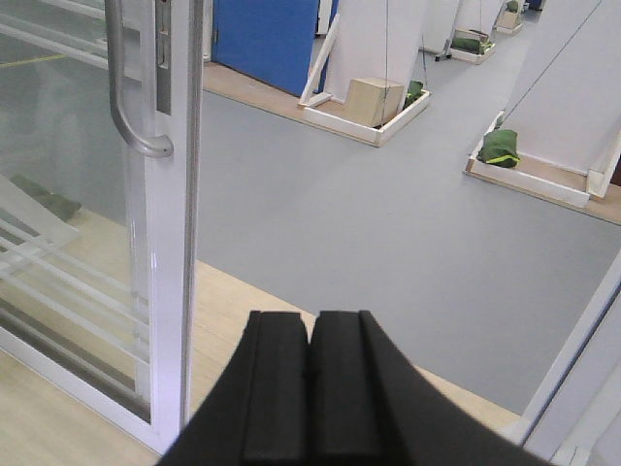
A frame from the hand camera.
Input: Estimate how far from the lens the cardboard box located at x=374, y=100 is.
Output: about 281.6 centimetres
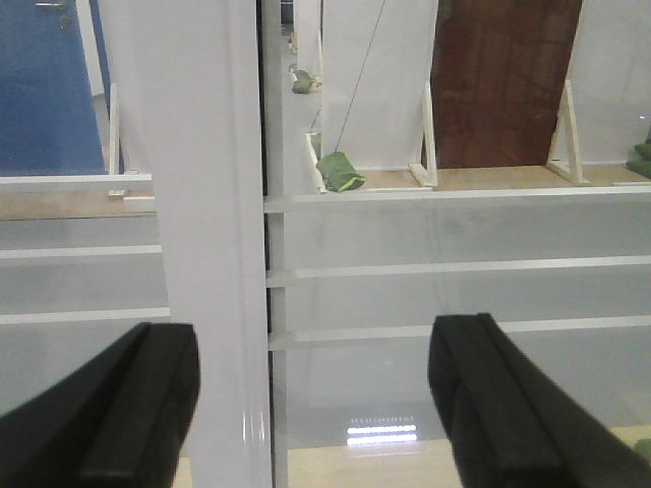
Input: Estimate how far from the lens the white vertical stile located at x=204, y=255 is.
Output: about 38.7 centimetres
